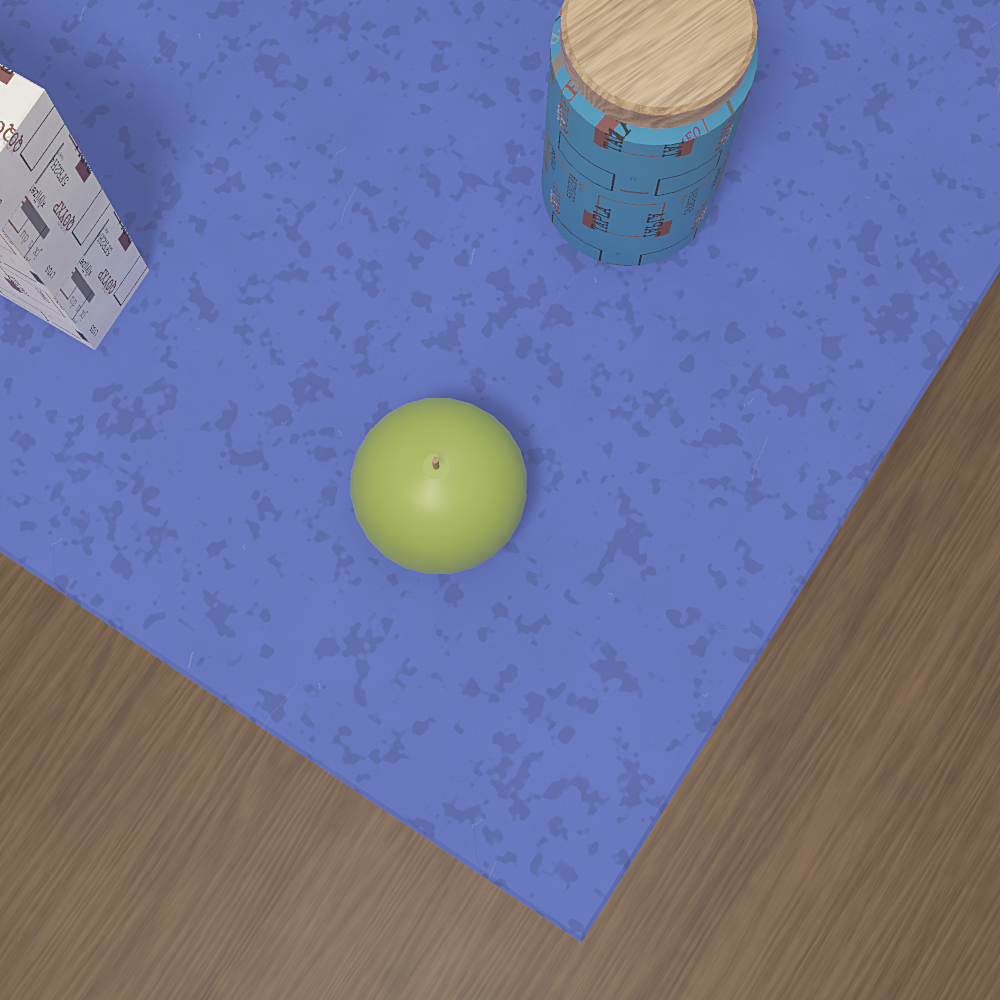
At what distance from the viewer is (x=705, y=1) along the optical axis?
1.914 feet

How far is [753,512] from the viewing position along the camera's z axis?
694mm

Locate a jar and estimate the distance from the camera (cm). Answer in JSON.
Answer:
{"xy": [642, 120], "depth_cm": 58.1}

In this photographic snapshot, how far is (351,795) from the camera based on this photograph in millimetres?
1548

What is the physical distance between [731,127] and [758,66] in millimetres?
142

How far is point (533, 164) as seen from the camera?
728 millimetres

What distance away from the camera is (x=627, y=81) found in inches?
22.70

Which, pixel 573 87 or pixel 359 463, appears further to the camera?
pixel 359 463

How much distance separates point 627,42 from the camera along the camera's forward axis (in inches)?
22.82

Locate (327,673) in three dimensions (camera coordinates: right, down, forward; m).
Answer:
(-0.071, 0.071, 0.679)

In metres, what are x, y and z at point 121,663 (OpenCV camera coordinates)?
(-0.361, 0.156, 1.575)

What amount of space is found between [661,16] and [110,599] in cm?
32.1

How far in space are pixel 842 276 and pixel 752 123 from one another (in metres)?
0.08

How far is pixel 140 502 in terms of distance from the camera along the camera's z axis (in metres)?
0.69

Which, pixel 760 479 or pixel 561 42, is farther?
pixel 760 479

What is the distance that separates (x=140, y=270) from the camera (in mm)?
707

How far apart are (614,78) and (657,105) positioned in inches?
0.71
